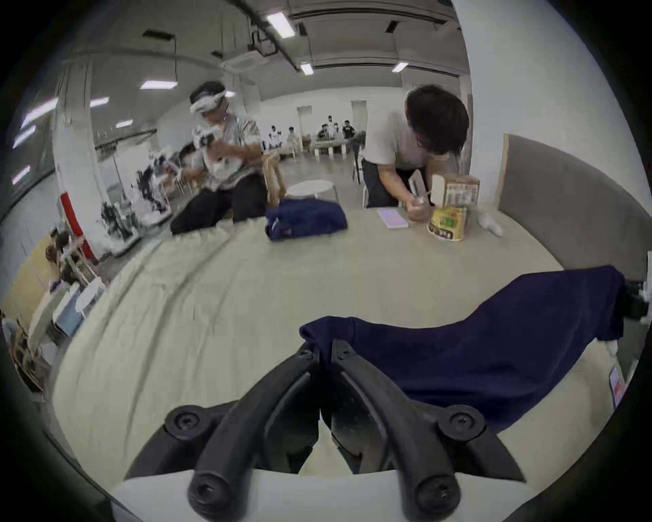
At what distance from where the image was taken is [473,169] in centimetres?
97.3

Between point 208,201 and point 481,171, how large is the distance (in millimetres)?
1649

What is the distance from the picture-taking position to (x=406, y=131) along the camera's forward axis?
56.7 cm

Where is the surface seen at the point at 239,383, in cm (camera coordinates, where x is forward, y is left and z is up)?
(25.4, 14.1, -19.8)

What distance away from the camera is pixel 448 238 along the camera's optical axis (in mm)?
518

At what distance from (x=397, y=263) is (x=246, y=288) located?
1.218 ft

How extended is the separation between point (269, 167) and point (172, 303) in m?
0.91

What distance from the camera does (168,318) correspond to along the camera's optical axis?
0.37 metres

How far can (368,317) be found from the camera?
341mm

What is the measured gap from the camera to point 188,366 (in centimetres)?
27.2

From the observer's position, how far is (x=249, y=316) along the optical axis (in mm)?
369

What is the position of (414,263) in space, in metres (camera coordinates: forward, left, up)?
(0.446, -0.216, -0.004)

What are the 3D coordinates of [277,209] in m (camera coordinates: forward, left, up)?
(0.586, 0.156, 0.164)

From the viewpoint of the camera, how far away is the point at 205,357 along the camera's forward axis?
0.29m

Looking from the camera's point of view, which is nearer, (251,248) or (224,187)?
(251,248)

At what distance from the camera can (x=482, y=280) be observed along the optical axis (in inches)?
14.43

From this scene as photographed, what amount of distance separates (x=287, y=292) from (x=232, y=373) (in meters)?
0.21

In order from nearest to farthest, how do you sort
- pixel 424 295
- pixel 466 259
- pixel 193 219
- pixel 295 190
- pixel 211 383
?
pixel 211 383, pixel 424 295, pixel 466 259, pixel 193 219, pixel 295 190

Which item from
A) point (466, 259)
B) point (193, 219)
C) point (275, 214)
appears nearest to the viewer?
point (466, 259)

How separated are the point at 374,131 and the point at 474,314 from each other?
2.302ft

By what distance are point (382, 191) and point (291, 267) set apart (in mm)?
546

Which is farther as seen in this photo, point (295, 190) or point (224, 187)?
point (295, 190)

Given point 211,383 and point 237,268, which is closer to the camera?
point 211,383
